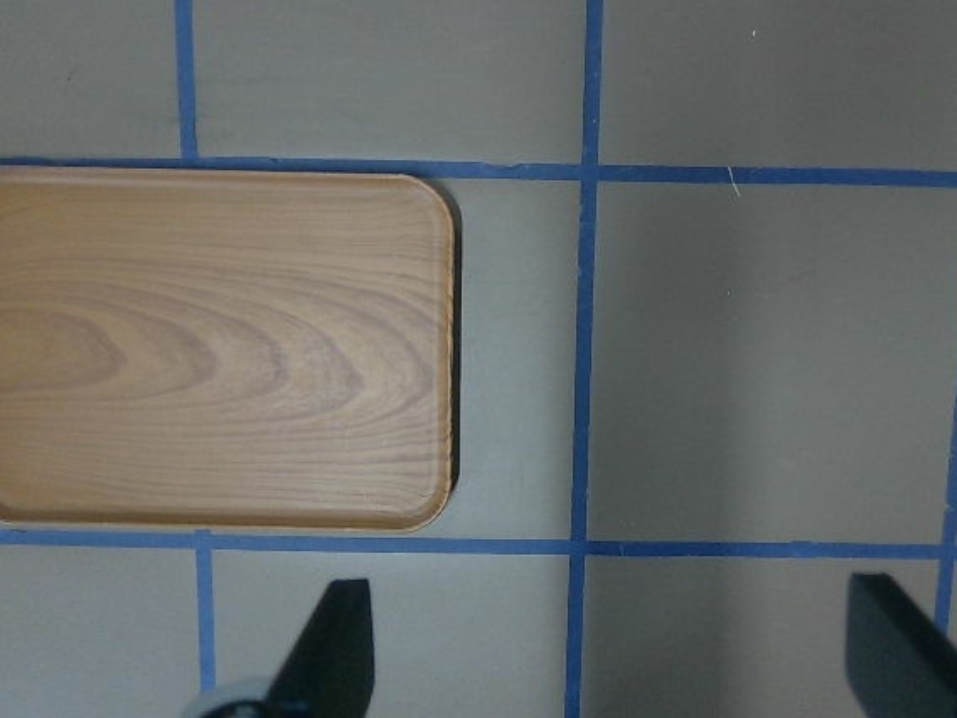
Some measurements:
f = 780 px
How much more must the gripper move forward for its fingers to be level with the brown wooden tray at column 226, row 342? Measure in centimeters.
32.9 centimeters.

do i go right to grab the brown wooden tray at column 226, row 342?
No.

